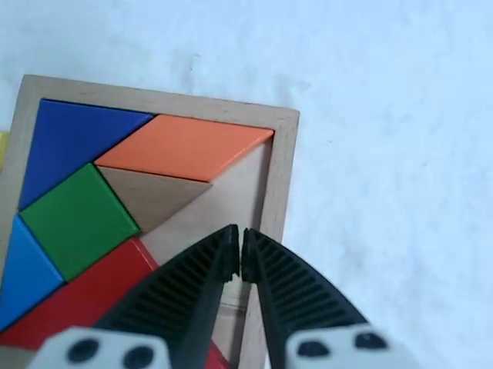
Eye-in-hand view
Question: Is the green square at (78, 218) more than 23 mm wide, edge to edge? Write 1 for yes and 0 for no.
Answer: 1

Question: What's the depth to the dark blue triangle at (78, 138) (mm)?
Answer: 153

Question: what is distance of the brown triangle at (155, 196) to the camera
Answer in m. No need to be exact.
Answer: 0.15

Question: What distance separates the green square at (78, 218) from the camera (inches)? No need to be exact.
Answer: 6

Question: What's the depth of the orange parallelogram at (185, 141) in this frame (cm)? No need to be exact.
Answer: 15

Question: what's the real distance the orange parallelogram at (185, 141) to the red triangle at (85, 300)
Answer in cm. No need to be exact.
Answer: 8

